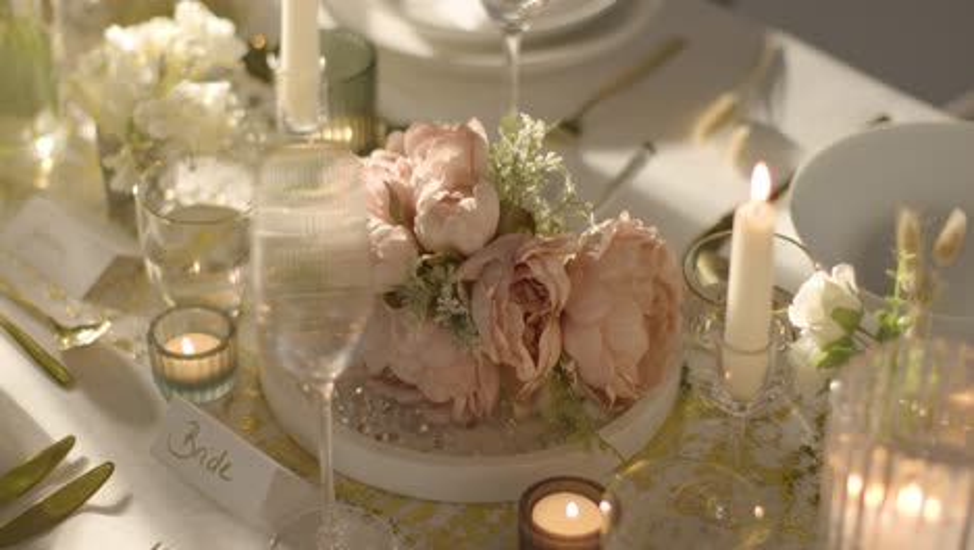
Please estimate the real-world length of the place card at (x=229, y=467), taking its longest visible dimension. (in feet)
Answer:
0.3 ft
